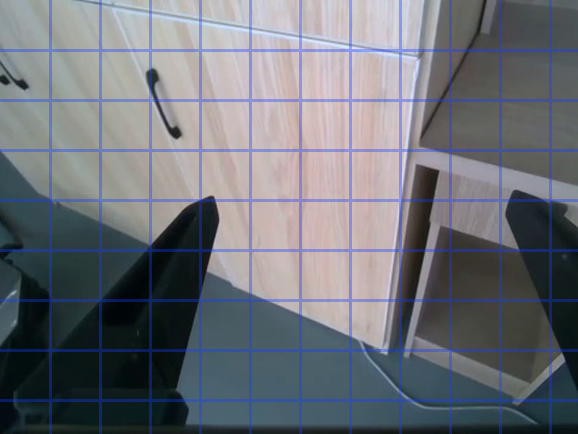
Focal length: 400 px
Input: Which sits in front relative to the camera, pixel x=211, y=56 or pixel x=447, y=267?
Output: Of pixel x=211, y=56 and pixel x=447, y=267, nearest the camera position is pixel x=211, y=56.
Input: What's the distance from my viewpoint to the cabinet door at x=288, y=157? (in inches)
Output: From the lens, the cabinet door at x=288, y=157 is about 23.7 inches away.
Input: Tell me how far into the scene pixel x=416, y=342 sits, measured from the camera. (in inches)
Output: The camera sees pixel x=416, y=342 at a depth of 36.3 inches.
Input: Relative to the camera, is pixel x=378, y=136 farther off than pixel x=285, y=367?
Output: No
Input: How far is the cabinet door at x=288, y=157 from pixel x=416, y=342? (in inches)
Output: The Euclidean distance from the cabinet door at x=288, y=157 to pixel x=416, y=342 measures 23.3 inches.
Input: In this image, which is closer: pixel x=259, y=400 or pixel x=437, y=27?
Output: Measured from the camera, the closer of pixel x=259, y=400 and pixel x=437, y=27 is pixel x=437, y=27.
